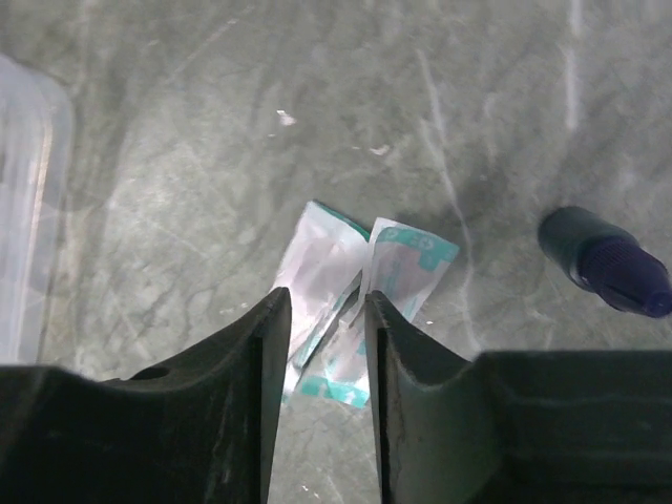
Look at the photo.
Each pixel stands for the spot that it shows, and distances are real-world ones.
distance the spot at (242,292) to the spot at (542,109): 13.3 cm
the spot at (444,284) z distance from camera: 16.1 cm
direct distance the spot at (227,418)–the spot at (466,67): 12.7 cm
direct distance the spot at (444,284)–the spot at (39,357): 20.1 cm
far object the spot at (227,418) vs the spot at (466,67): the spot at (466,67)
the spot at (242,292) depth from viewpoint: 17.6 cm
